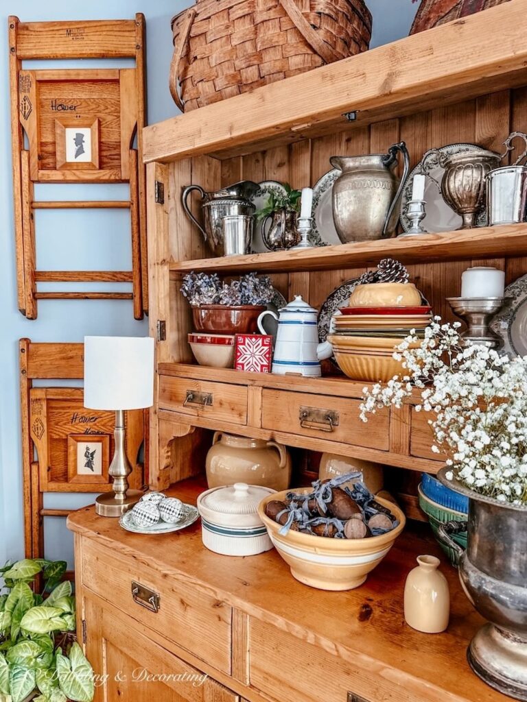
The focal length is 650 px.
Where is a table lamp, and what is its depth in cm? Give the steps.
Position in the image: (118, 395)
Opposite edges: (118, 516), (119, 336)
Apparent size = √((119 - 118)² + (516 - 336)²) = 180 px
Actual size ≈ 48.2 cm
Depth = focal length · actual size / apparent size = 650 · 48.2 / 180 = 174.1 cm
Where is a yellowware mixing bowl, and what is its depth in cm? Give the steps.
Position in the image: (329, 552)
Opposite edges: (272, 541), (383, 557)
Apparent size = √((383 - 272)² + (557 - 541)²) = 112 px
Actual size ≈ 23.4 cm
Depth = focal length · actual size / apparent size = 650 · 23.4 / 112 = 135.8 cm
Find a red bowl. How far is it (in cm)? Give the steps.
Position in the image: (386, 310)
Opposite edges: (340, 310), (431, 309)
Apparent size = √((431 - 340)² + (310 - 309)²) = 91 px
Actual size ≈ 20.7 cm
Depth = focal length · actual size / apparent size = 650 · 20.7 / 91 = 147.9 cm
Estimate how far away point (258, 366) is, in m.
1.748
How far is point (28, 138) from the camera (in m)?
2.253
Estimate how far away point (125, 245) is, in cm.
228.7
